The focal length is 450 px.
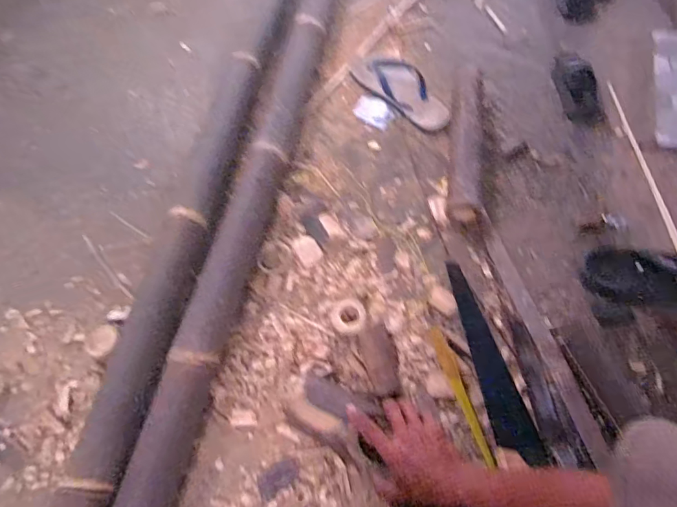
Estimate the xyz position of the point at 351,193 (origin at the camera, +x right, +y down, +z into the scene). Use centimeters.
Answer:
(3.1, -12.1, 89.0)

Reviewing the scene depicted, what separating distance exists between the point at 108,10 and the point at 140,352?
3.254ft

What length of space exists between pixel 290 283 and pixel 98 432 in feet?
1.101

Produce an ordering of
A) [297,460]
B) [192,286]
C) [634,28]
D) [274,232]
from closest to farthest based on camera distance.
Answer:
1. [297,460]
2. [192,286]
3. [274,232]
4. [634,28]

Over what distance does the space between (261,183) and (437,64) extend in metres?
0.531

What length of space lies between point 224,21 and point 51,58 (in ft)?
1.377

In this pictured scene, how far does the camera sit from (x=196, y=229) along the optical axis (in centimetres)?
79.1

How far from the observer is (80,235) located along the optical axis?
88.4cm

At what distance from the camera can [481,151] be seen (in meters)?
0.891

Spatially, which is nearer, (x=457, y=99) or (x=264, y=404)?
(x=264, y=404)

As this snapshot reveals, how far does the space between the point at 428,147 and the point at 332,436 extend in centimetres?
59.8

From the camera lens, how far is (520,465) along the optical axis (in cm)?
59.9

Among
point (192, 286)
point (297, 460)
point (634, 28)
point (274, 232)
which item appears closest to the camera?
point (297, 460)

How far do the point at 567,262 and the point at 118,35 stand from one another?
1.188 meters

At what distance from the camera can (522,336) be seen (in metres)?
0.736

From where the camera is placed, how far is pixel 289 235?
33.36 inches

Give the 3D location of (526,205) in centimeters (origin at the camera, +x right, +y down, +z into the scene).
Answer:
(38.2, -9.7, 86.0)

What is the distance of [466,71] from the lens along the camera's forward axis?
1.021 metres

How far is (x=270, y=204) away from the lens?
869 mm

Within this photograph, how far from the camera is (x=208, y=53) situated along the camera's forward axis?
3.564ft

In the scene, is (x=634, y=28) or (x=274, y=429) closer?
(x=274, y=429)

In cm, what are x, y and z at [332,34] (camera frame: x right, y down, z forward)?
(-1.1, -53.8, 107.8)

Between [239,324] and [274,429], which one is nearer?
[274,429]
